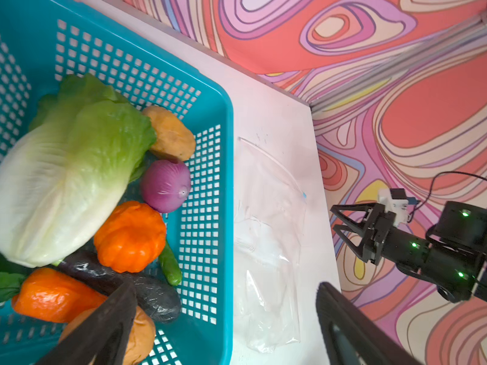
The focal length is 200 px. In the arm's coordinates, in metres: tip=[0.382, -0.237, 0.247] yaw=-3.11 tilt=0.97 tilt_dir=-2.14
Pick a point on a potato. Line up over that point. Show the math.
Potato: at (174, 146)
Going straight down, the gripper lands at: (122, 267)
Error right in the picture ≈ 0.051 m
Error up in the picture ≈ 0.147 m
Picture right, in the arm's axes = (cos(yaw), sin(yaw)) = (cos(-3.11), sin(-3.11)) = (-1.000, -0.032)
Picture up, in the arm's axes = (-sin(yaw), cos(yaw)) = (0.032, -1.000)
Move = error right × picture right + error up × picture up = 0.051 × (-1.000, -0.032) + 0.147 × (0.032, -1.000) = (-0.046, -0.149) m
Target = tip + move = (0.382, -0.237) + (-0.046, -0.149) = (0.336, -0.386) m
Distance to move = √((-0.046)² + (-0.149)²) = 0.156 m
Lined up to begin with (within 0.02 m)? 0.156 ≥ 0.02, so no
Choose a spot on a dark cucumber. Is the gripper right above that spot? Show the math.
Dark cucumber: at (168, 261)
Going straight down, the gripper lands at: (122, 267)
Error right in the picture ≈ 0.070 m
Error up in the picture ≈ -0.001 m
Picture right, in the arm's axes = (cos(yaw), sin(yaw)) = (cos(-3.11), sin(-3.11)) = (-1.000, -0.032)
Picture up, in the arm's axes = (-sin(yaw), cos(yaw)) = (0.032, -1.000)
Move = error right × picture right + error up × picture up = 0.070 × (-1.000, -0.032) + (-0.001) × (0.032, -1.000) = (-0.070, -0.001) m
Target = tip + move = (0.382, -0.237) + (-0.070, -0.001) = (0.312, -0.238) m
Distance to move = √((-0.070)² + (-0.001)²) = 0.070 m
Lined up (within 0.02 m)? 0.070 ≥ 0.02, so no
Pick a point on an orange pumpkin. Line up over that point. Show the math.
Orange pumpkin: at (129, 238)
Going straight down, the gripper lands at: (122, 267)
Error right in the picture ≈ 0.002 m
Error up in the picture ≈ 0.027 m
Picture right, in the arm's axes = (cos(yaw), sin(yaw)) = (cos(-3.11), sin(-3.11)) = (-1.000, -0.032)
Picture up, in the arm's axes = (-sin(yaw), cos(yaw)) = (0.032, -1.000)
Move = error right × picture right + error up × picture up = 0.002 × (-1.000, -0.032) + 0.027 × (0.032, -1.000) = (-0.001, -0.027) m
Target = tip + move = (0.382, -0.237) + (-0.001, -0.027) = (0.381, -0.264) m
Distance to move = √((-0.001)² + (-0.027)²) = 0.027 m
Lined up to begin with (within 0.02 m)? 0.027 ≥ 0.02, so no
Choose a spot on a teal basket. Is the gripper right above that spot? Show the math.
Teal basket: at (14, 44)
Going straight down, the gripper lands at: (122, 267)
Error right in the picture ≈ -0.122 m
Error up in the picture ≈ 0.193 m
Picture right, in the arm's axes = (cos(yaw), sin(yaw)) = (cos(-3.11), sin(-3.11)) = (-1.000, -0.032)
Picture up, in the arm's axes = (-sin(yaw), cos(yaw)) = (0.032, -1.000)
Move = error right × picture right + error up × picture up = -0.122 × (-1.000, -0.032) + 0.193 × (0.032, -1.000) = (0.128, -0.189) m
Target = tip + move = (0.382, -0.237) + (0.128, -0.189) = (0.510, -0.426) m
Distance to move = √(0.128² + (-0.189)²) = 0.228 m
Lined up (within 0.02 m)? 0.228 ≥ 0.02, so no
